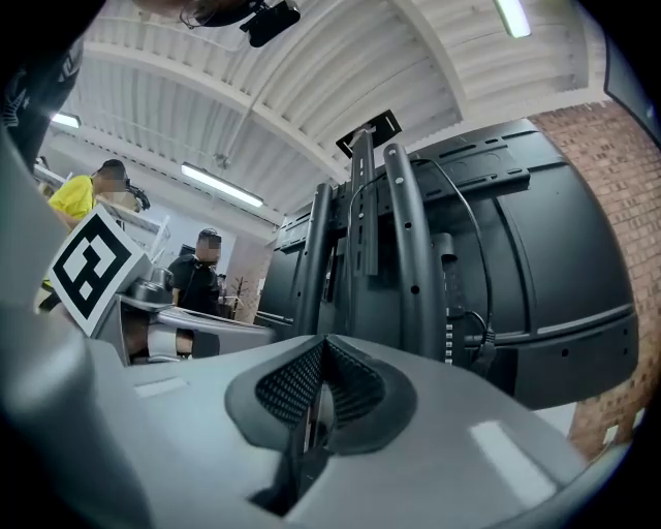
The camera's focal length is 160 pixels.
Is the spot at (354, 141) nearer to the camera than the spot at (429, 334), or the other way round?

The spot at (429, 334).

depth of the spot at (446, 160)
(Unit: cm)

22.3cm.

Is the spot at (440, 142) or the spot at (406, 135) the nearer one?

The spot at (440, 142).

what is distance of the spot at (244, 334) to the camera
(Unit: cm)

10.6cm.

